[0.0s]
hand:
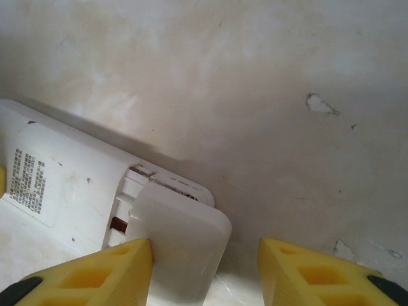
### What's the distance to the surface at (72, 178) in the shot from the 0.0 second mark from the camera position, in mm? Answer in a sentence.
The surface at (72, 178) in the shot from the 0.0 second mark lies at roughly 104 mm from the camera.

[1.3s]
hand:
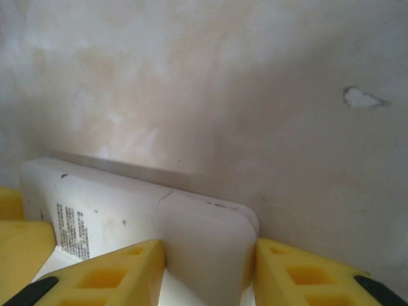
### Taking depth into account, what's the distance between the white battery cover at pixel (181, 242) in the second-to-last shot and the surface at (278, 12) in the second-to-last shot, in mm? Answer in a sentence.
The estimated distance from the surface at (278, 12) in the second-to-last shot to the white battery cover at pixel (181, 242) in the second-to-last shot is 89 mm.

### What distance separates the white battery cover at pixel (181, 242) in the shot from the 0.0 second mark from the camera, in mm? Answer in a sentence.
The z-distance from the camera to the white battery cover at pixel (181, 242) in the shot from the 0.0 second mark is 87 mm.

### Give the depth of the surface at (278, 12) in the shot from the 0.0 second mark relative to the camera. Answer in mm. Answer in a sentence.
Seen from the camera, the surface at (278, 12) in the shot from the 0.0 second mark lies at a depth of 89 mm.

